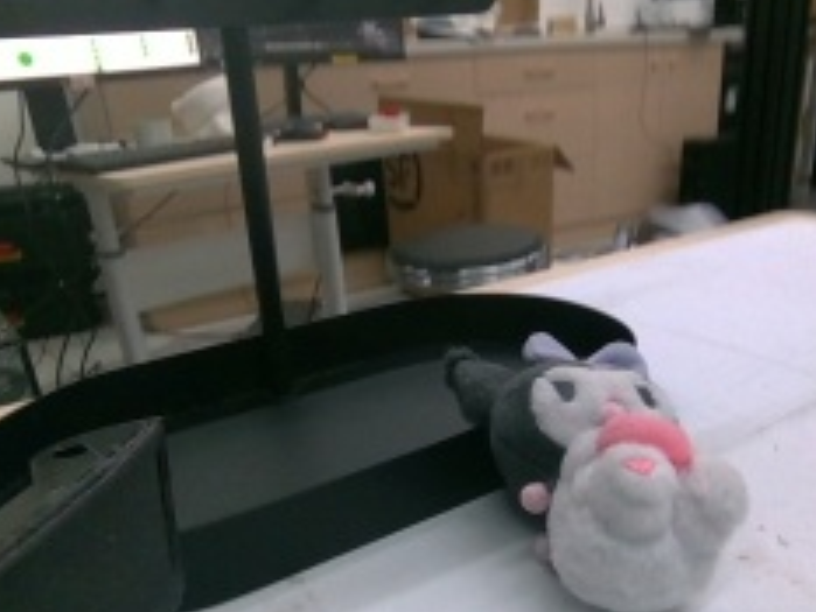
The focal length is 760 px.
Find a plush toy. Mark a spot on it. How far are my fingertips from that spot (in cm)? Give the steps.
Where the fingertips would meet: pixel (527, 459), depth ≈ 11.4 cm
Plush toy: pixel (635, 498), depth ≈ 19.7 cm
Ahead = object depth - fingertip depth = 19.7 - 11.4 = 8.3 cm
Right of the fingertips ≈ 3.5 cm
Down from the fingertips ≈ 1.6 cm
Straight-line distance = √(ahead² + right² + down²) = √(8.3² + 3.5² + 1.6²) = 9.1 cm
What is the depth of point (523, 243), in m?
1.47
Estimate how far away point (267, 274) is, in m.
0.36
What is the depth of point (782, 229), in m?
0.66
